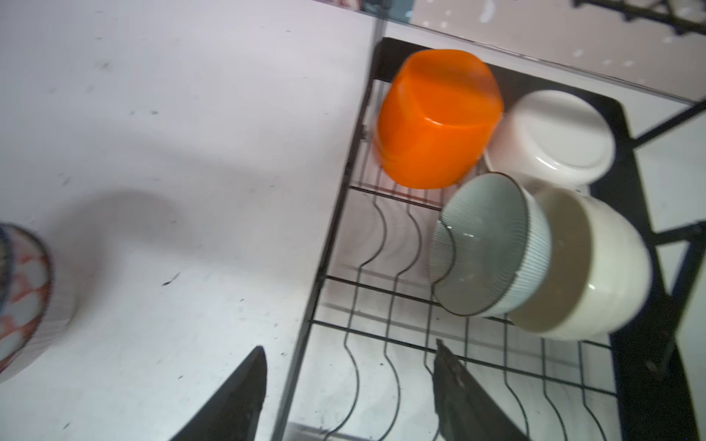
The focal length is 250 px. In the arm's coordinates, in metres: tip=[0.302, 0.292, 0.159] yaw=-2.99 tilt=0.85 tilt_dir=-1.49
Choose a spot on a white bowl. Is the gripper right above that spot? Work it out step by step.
White bowl: pixel (592, 293)
Spot straight below the gripper: (335, 336)
Offset right in the image ≈ 0.152 m
Offset up in the image ≈ 0.026 m
Image right, in the arm's axes = (cos(yaw), sin(yaw)) = (cos(-2.99), sin(-2.99)) = (-0.989, -0.151)
Image up, in the arm's axes = (-sin(yaw), cos(yaw)) = (0.151, -0.989)
Move = offset right × image right + offset up × image up = 0.152 × (-0.989, -0.151) + 0.026 × (0.151, -0.989) = (-0.146, -0.049) m
Target = tip + move = (0.302, 0.292) + (-0.146, -0.049) = (0.156, 0.243) m
Length of the move = √((-0.146)² + (-0.049)²) = 0.154 m
Lined up (within 0.02 m)? 0.154 ≥ 0.02, so no
